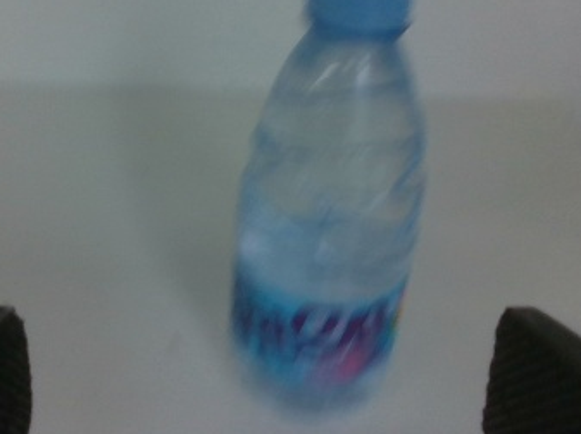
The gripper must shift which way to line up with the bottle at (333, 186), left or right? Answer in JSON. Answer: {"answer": "right"}
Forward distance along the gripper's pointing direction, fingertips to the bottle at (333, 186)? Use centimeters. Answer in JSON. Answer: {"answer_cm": 12.4}
